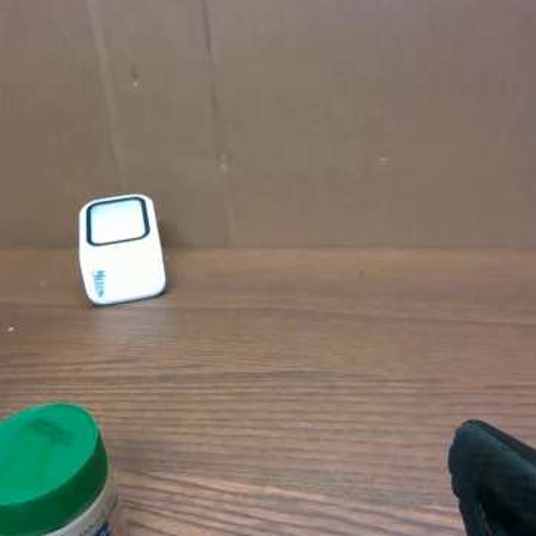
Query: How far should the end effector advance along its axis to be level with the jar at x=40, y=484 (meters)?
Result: around 0.086 m
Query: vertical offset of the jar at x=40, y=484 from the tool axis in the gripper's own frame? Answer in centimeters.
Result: down: 11.1 cm
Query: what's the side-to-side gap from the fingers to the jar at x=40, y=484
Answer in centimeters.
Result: left: 8.3 cm
